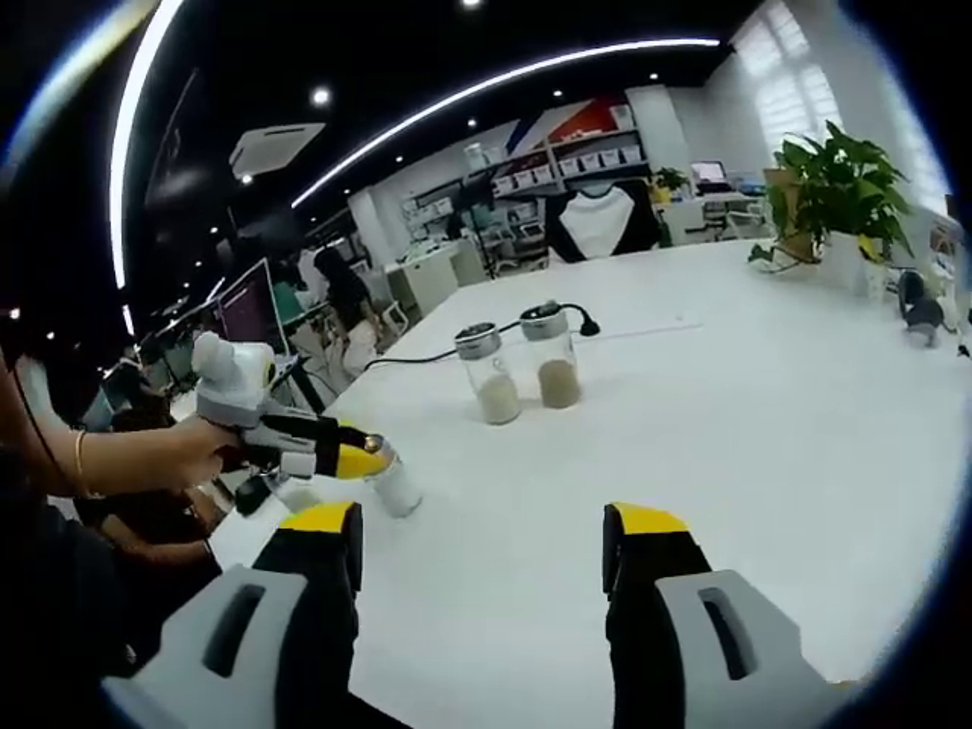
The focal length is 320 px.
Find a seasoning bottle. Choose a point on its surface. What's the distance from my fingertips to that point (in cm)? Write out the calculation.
Where the fingertips would meet: pixel (508, 494), depth: about 12.8 cm
Seasoning bottle: pixel (477, 342), depth: about 36.2 cm
Ahead = object depth - fingertip depth = 36.2 - 12.8 = 23.4 cm
Right of the fingertips: about -1.6 cm
Down from the fingertips: about -8.0 cm
Total distance = sqrt(ahead^2 + right^2 + down^2) = sqrt(23.4^2 + (-1.6)^2 + (-8.0)^2) = 24.8 cm
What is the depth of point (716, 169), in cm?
198.7
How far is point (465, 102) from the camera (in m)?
3.496
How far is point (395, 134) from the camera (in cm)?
343.1
